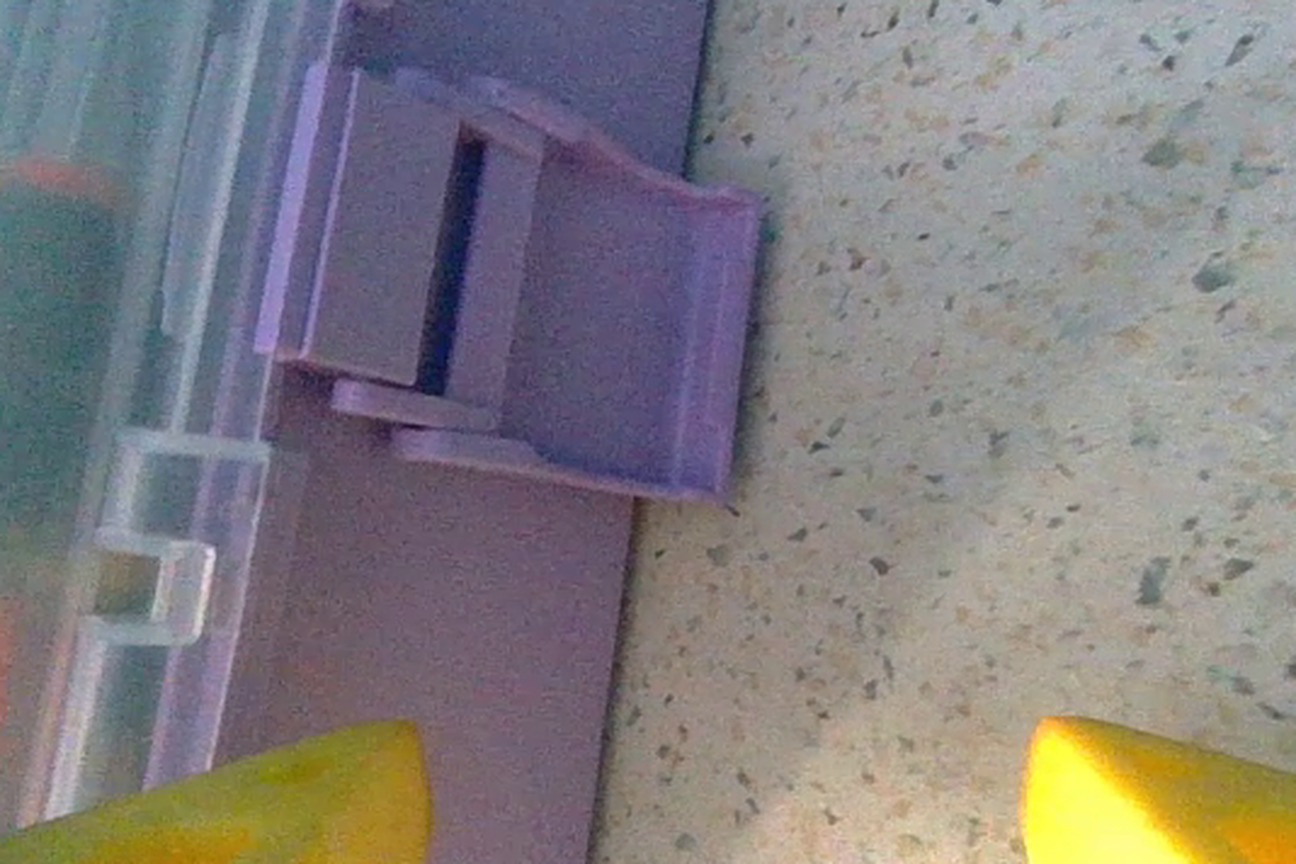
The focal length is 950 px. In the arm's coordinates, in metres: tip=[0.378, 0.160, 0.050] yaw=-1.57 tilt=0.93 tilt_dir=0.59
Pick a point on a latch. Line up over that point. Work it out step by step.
Latch: pixel (537, 309)
Where the gripper would land: (904, 744)
Gap right in the image ~ -0.035 m
Gap up in the image ~ 0.058 m
Image right, in the arm's axes = (cos(yaw), sin(yaw)) = (cos(-1.57), sin(-1.57)) = (0.001, -1.000)
Image up, in the arm's axes = (-sin(yaw), cos(yaw)) = (1.000, 0.001)
Move = gap right * image right + gap up * image up = -0.035 * (0.001, -1.000) + 0.058 * (1.000, 0.001) = (0.058, 0.035) m
Goal = tip + move = (0.378, 0.160) + (0.058, 0.035) = (0.436, 0.195) m
Length of the move = sqrt(0.058**2 + 0.035**2) = 0.068 m
Lined up before moving (within 0.02 m)? 0.068 >= 0.02, so no
